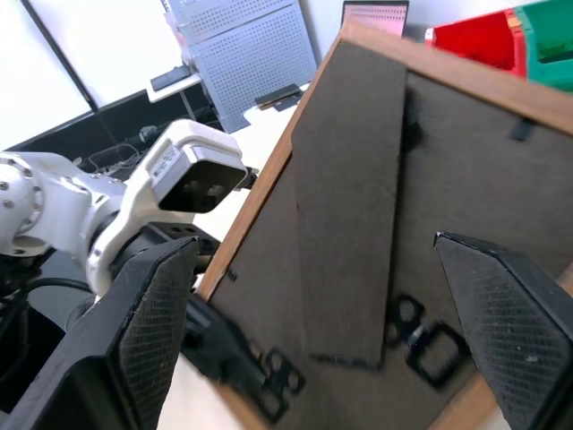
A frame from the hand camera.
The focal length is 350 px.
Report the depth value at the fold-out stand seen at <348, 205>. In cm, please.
It's about 16.2 centimeters away.
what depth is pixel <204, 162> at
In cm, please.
17.6 centimeters from the camera.
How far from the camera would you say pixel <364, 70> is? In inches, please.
The depth is 6.6 inches.
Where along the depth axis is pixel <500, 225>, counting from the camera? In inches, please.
Close to 4.9 inches.
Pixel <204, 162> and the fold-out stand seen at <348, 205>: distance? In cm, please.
approx 7.4 centimeters
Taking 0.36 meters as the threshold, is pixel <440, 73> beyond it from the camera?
No.
